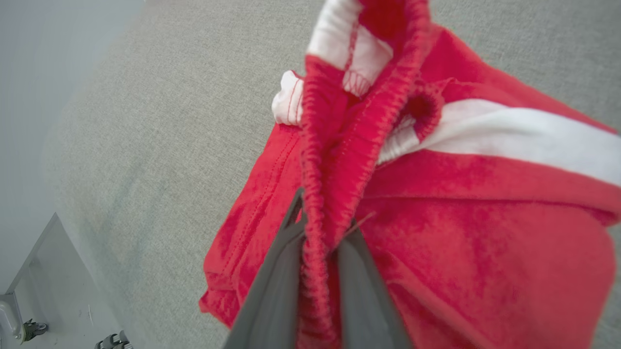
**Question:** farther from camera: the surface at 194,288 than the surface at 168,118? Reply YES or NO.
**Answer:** NO.

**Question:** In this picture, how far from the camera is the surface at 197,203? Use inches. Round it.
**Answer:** About 7 inches.

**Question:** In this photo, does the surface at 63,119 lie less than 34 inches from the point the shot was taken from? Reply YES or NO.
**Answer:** YES.

